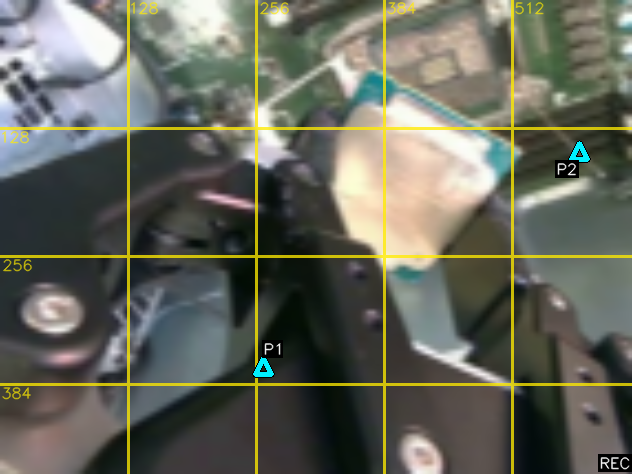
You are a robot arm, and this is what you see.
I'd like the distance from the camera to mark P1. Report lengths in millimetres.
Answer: 73
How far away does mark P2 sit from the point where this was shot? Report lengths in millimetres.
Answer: 298
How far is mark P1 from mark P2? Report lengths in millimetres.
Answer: 279
